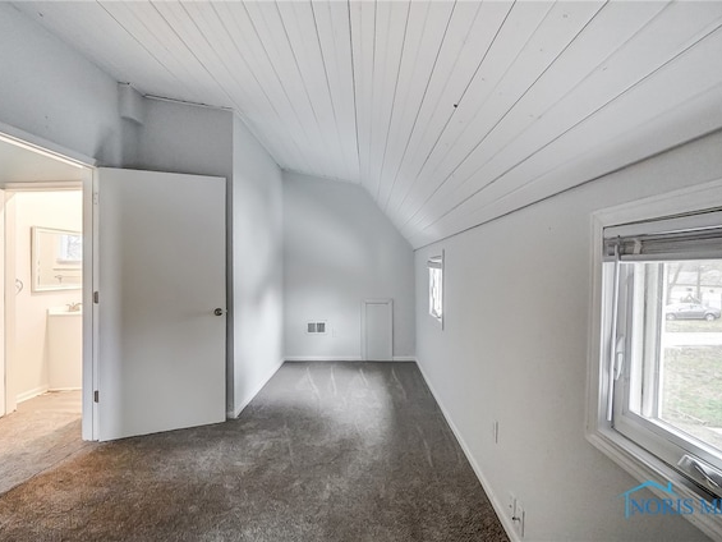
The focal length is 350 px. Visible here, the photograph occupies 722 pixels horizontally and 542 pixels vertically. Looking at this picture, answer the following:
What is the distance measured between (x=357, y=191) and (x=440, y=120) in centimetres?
330

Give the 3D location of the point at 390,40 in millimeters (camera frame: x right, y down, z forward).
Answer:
(105, -837, 1281)

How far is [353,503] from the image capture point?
1843 millimetres

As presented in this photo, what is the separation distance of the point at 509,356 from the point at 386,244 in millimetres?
3174

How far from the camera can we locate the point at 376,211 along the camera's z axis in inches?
186

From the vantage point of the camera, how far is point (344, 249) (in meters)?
4.72

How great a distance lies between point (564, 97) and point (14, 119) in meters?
2.55

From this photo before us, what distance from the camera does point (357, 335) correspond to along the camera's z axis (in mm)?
4746

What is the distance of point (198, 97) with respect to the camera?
264cm

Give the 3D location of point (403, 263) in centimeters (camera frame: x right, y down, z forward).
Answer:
(56, -9, 475)

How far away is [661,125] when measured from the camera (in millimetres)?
743

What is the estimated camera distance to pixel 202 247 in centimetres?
272

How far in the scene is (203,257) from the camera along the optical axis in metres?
2.72

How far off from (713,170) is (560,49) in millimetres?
400

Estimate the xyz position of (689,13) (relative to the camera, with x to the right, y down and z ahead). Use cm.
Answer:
(51, -40, 56)

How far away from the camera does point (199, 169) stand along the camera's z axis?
9.36 feet

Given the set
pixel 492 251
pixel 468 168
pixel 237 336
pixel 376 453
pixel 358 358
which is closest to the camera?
pixel 468 168

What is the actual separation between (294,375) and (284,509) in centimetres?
230

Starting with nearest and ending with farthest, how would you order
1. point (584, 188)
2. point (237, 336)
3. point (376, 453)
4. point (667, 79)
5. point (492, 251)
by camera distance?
1. point (667, 79)
2. point (584, 188)
3. point (492, 251)
4. point (376, 453)
5. point (237, 336)

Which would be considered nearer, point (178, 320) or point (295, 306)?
point (178, 320)

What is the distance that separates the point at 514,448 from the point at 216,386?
2.18 metres

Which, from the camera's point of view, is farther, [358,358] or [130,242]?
[358,358]

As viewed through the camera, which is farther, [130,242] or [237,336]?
[237,336]
